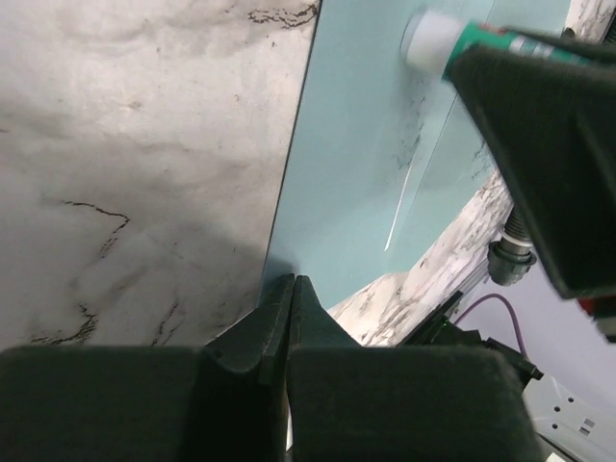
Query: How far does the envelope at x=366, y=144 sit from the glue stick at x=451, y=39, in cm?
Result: 4.4
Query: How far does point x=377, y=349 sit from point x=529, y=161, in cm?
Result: 10.4
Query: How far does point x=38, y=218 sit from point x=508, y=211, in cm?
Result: 60.8
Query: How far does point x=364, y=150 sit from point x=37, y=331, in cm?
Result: 11.4
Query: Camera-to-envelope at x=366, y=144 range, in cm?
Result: 14.2
